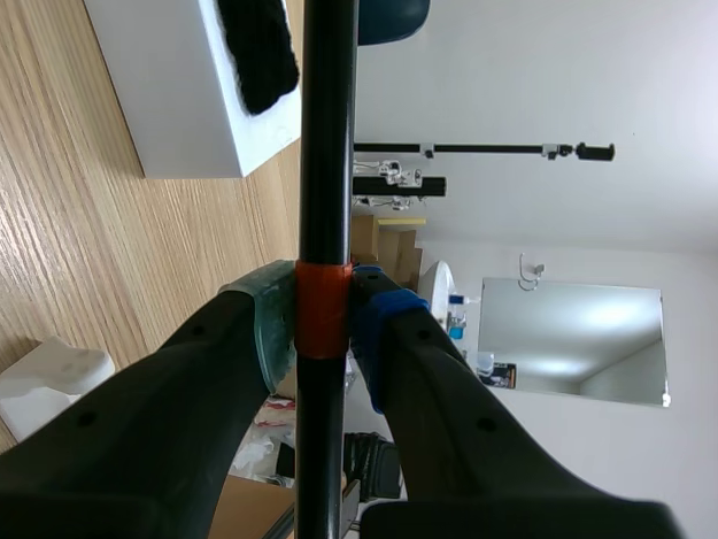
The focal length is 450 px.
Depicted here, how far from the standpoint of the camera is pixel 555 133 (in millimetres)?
1674

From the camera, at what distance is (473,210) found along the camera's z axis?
232.5cm

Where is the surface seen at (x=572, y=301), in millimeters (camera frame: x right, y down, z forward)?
(1162, 175, 2415)

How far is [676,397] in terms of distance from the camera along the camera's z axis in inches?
84.08

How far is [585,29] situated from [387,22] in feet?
2.45

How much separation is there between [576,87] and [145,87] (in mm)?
1541

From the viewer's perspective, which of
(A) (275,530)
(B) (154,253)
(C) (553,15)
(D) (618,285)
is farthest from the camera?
(D) (618,285)

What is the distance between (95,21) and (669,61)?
1.57m

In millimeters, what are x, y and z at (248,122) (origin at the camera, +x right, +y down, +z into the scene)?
(-70, -94, 287)

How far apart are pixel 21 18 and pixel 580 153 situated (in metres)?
1.04

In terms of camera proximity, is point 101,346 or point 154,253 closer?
point 101,346

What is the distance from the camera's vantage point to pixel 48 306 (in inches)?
9.91

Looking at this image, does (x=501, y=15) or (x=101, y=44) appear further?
(x=501, y=15)

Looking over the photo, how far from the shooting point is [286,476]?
7.463ft

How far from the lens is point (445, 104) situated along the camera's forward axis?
5.400 ft

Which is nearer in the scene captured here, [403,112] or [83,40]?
[83,40]

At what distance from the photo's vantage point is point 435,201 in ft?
7.55

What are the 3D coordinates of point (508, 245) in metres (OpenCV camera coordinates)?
(0.865, -0.140, 2.588)

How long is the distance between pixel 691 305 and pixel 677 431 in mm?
632

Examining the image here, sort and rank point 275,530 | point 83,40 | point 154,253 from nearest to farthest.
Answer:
point 83,40
point 154,253
point 275,530

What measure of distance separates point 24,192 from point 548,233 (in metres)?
2.47

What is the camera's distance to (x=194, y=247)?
373 millimetres

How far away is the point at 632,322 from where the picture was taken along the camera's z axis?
2303 mm
